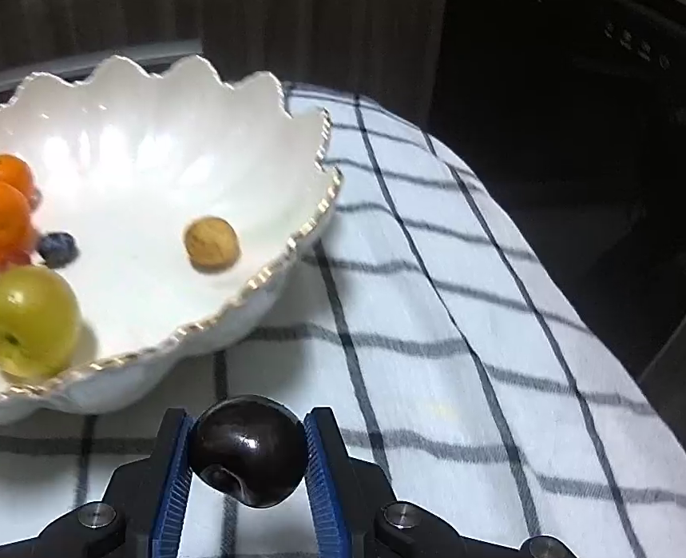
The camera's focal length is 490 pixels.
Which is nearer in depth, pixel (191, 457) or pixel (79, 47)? pixel (191, 457)
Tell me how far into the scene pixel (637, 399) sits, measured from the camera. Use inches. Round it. around 8 in
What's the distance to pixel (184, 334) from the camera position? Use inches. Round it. around 6 in
